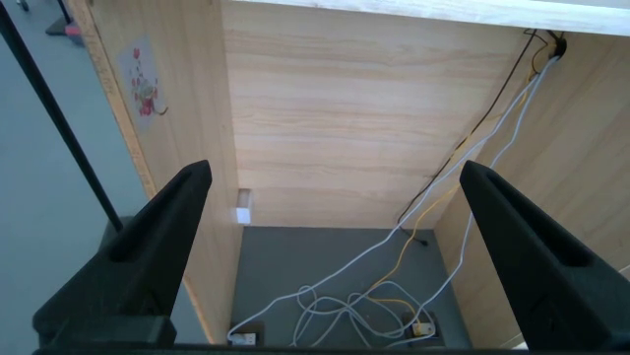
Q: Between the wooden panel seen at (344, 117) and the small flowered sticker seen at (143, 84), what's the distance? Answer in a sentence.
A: The 3D distance between the wooden panel seen at (344, 117) and the small flowered sticker seen at (143, 84) comes to 62.7 cm.
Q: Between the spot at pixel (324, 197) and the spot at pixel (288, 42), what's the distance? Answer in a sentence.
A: The 3D distance between the spot at pixel (324, 197) and the spot at pixel (288, 42) comes to 51.8 cm.
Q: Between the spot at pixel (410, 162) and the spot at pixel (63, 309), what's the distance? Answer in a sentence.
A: The 3D distance between the spot at pixel (410, 162) and the spot at pixel (63, 309) comes to 100.2 cm.
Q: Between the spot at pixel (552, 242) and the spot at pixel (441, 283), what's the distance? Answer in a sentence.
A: The 3D distance between the spot at pixel (552, 242) and the spot at pixel (441, 283) comes to 113.2 cm.
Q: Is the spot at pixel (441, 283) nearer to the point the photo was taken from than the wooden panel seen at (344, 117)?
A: no
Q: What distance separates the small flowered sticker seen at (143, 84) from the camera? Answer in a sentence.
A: The small flowered sticker seen at (143, 84) sits 30.0 cm from the camera.
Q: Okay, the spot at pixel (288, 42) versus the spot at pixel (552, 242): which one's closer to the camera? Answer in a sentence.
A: Between the spot at pixel (552, 242) and the spot at pixel (288, 42), the nearer to the camera turns out to be the spot at pixel (552, 242).
